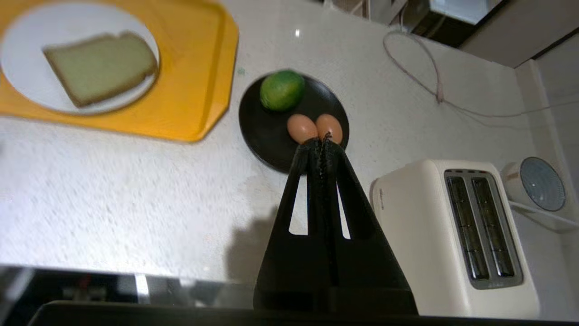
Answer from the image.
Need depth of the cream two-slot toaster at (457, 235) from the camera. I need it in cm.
Close to 35.4 centimeters.
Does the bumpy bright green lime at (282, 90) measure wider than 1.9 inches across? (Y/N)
Y
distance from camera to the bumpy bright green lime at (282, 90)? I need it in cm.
Somewhere near 46.6 centimeters.
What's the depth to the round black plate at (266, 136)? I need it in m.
I'd say 0.494 meters.
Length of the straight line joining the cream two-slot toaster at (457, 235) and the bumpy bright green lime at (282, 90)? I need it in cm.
Around 31.8 centimeters, point to point.
